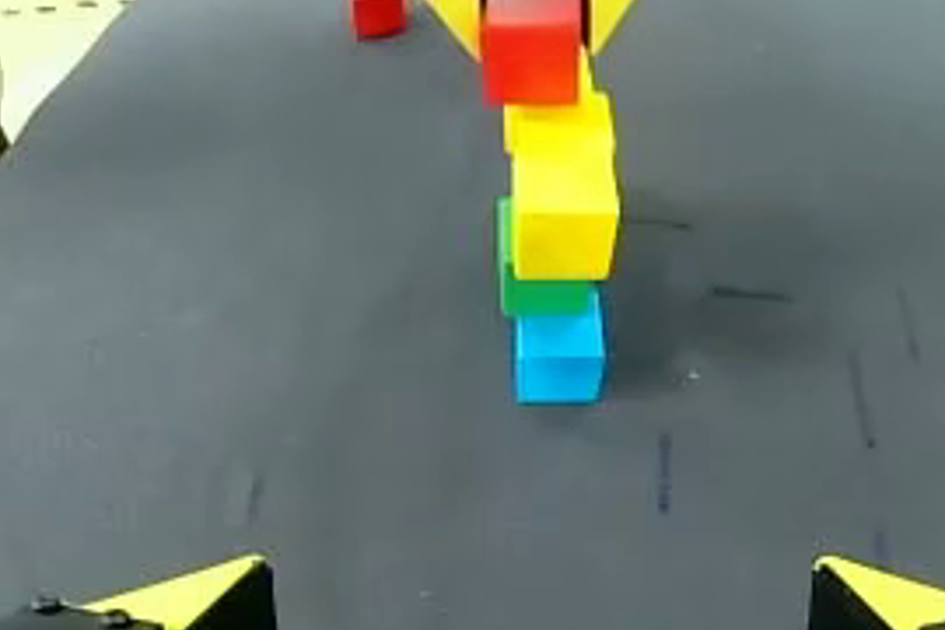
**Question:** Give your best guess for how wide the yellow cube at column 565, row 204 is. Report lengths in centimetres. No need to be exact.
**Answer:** The yellow cube at column 565, row 204: about 3 centimetres.

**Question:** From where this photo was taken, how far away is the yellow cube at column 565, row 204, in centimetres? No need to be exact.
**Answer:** It's about 21 centimetres away.

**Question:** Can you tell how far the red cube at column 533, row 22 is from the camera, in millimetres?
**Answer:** About 214 millimetres from the camera.

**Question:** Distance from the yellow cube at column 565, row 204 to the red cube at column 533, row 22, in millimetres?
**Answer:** roughly 58 millimetres

